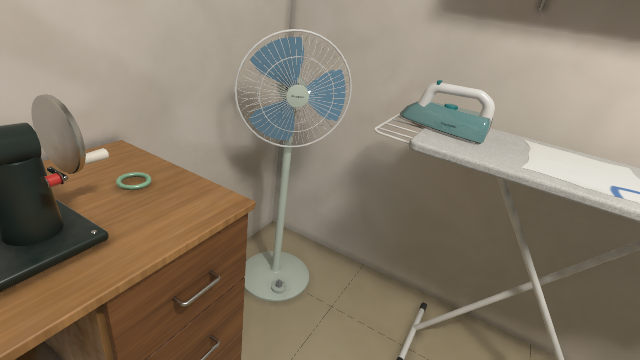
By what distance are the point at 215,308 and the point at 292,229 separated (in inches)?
45.08

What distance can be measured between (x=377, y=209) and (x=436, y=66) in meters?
0.689

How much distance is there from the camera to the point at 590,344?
4.648ft

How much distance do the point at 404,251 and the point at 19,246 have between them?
4.754 feet

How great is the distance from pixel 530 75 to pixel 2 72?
1.477 metres

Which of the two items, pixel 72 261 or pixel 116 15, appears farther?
pixel 116 15

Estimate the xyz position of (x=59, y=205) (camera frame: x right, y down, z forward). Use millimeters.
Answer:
(-519, 51, 711)

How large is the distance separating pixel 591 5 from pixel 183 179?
1.286m

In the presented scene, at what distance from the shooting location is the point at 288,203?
197.8cm

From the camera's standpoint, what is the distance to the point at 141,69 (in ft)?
3.474

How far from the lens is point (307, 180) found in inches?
72.98

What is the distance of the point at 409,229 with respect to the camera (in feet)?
5.412

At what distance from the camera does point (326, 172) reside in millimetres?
1775

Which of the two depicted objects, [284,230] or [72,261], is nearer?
[72,261]

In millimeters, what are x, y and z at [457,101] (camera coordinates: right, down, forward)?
(522, -298, 1354)

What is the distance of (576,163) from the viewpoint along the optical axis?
40.34 inches

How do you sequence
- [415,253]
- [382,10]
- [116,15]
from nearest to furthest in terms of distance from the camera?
[116,15]
[382,10]
[415,253]

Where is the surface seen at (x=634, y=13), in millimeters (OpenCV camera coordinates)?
(909, -481, 1031)

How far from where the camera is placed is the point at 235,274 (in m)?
0.920

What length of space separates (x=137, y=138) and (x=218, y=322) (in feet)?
2.045

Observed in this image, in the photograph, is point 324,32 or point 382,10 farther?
point 324,32

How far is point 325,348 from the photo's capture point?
1.389 meters

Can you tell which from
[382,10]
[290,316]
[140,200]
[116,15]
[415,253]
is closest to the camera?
[140,200]
